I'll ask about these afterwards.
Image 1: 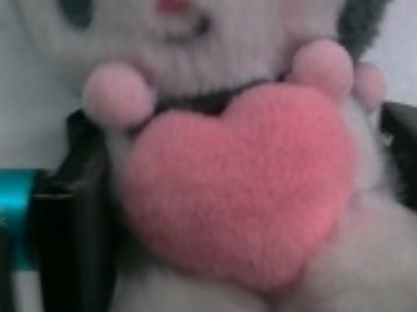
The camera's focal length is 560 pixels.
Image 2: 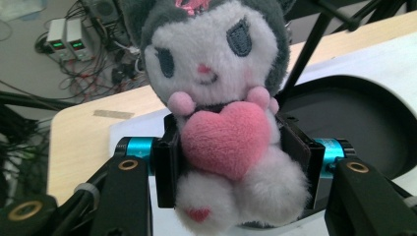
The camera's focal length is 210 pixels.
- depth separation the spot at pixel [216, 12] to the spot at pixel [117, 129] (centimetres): 25
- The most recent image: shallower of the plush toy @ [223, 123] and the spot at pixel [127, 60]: plush toy @ [223, 123]
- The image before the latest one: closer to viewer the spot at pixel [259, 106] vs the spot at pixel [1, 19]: spot at pixel [259, 106]
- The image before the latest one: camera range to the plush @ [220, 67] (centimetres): 8
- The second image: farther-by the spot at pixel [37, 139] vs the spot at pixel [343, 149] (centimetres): 90
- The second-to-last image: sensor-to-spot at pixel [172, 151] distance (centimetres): 7
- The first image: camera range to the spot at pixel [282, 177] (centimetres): 7
